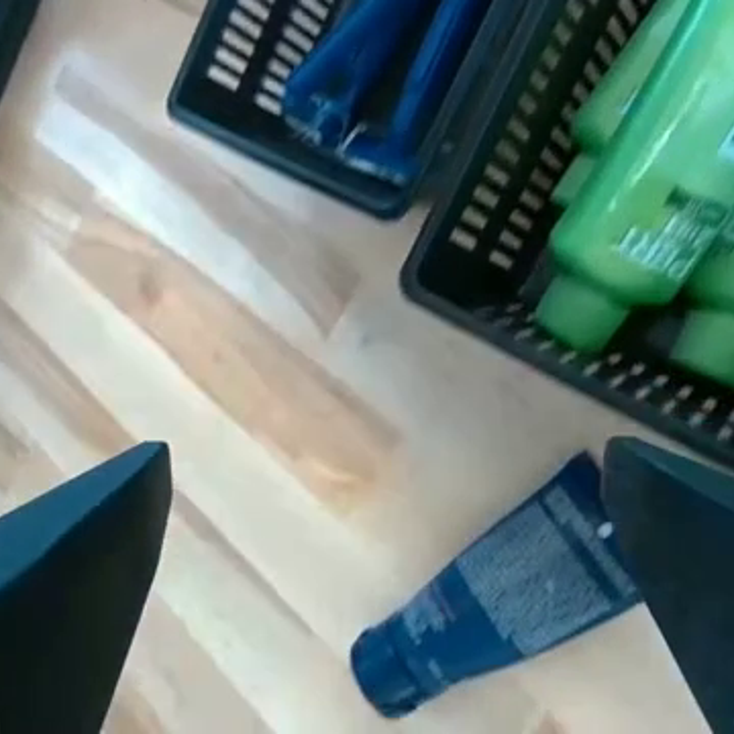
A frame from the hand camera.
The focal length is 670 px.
To close the horizontal gap between the blue tube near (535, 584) and the gripper by moving only the gripper, should it be shifted right or left?
right
If the robot was trying to centre the blue tube, did its aim overshoot to the right?
no
If this picture were rotated 90 degrees clockwise, which of the round cap near (720, 349) or the blue tube would be further left?
the blue tube
If the arm jogs its gripper a bit to the left in the camera image, does that move it away from or toward the round cap near (720, 349)?
away from
